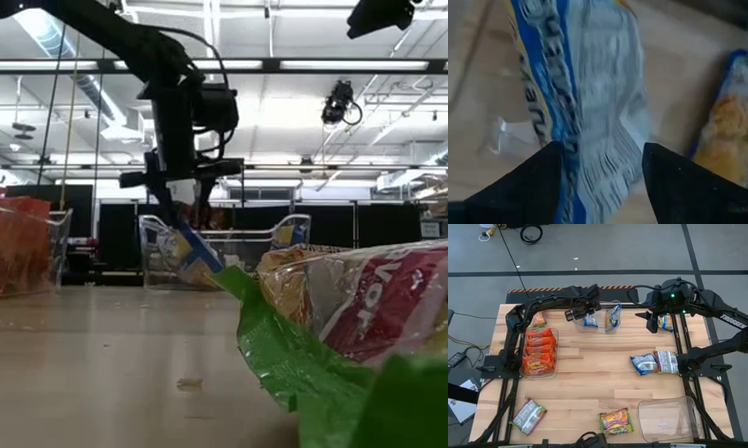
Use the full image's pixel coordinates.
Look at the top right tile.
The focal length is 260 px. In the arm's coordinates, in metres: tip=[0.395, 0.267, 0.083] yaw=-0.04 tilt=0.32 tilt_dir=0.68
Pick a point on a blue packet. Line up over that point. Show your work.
Blue packet: at (579, 99)
Spot straight below the gripper: (596, 146)
Gap right in the picture: about -0.008 m
Gap up in the picture: about 0.023 m
Picture right, in the arm's axes = (cos(yaw), sin(yaw)) = (cos(-0.04), sin(-0.04)) = (0.999, -0.040)
Picture up, in the arm's axes = (-sin(yaw), cos(yaw)) = (0.040, 0.999)
Move = gap right * picture right + gap up * picture up = -0.008 * (0.999, -0.040) + 0.023 * (0.040, 0.999) = (-0.007, 0.023) m
Target = tip + move = (0.395, 0.267) + (-0.007, 0.023) = (0.388, 0.290) m
Distance to move = sqrt((-0.007)^2 + 0.023^2) = 0.024 m
Lined up already (within 0.02 m)? 0.024 >= 0.02, so no
